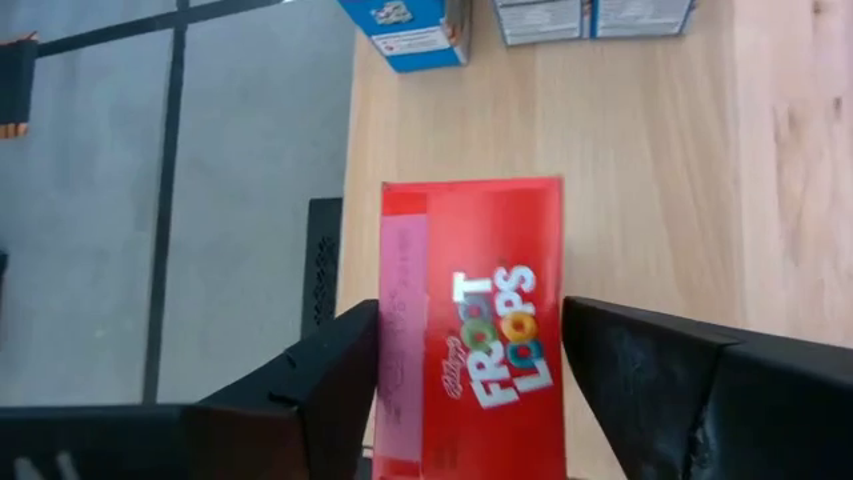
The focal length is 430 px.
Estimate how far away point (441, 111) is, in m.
0.24
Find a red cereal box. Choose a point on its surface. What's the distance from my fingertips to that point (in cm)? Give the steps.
Where the fingertips would meet: at (470, 320), depth ≈ 11.0 cm
Red cereal box: at (469, 404), depth ≈ 9.4 cm
Ahead = object depth − fingertip depth = 9.4 − 11.0 = -1.6 cm
Right of the fingertips ≈ -0.2 cm
Down from the fingertips ≈ 1.6 cm
Total distance = √(ahead² + right² + down²) = √((-1.6)² + (-0.2)² + 1.6²) = 2.3 cm
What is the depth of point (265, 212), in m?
1.46
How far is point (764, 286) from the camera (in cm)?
30.3
